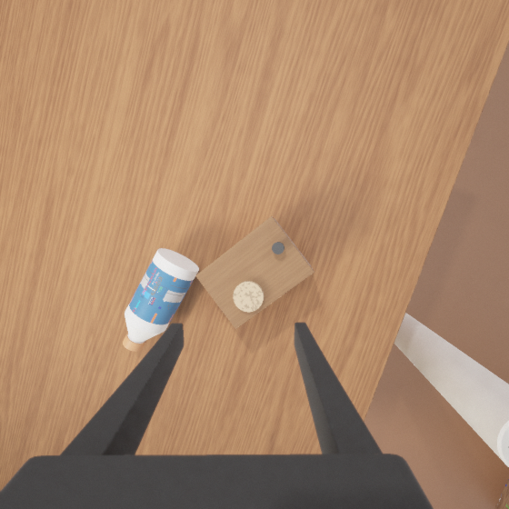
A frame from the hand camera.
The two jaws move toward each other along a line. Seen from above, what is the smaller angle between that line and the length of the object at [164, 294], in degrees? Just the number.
59

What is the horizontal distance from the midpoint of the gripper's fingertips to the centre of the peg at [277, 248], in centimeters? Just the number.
4.7

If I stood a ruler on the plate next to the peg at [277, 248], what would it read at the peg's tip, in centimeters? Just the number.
1.2

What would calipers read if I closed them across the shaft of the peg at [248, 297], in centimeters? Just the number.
3.7

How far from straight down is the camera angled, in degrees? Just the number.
9

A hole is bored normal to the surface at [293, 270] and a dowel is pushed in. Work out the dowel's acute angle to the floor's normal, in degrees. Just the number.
0

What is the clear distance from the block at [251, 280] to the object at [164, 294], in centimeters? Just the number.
1.3

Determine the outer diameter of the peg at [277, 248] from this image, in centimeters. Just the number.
1.4

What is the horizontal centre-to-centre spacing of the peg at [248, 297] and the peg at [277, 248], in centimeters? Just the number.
6.9

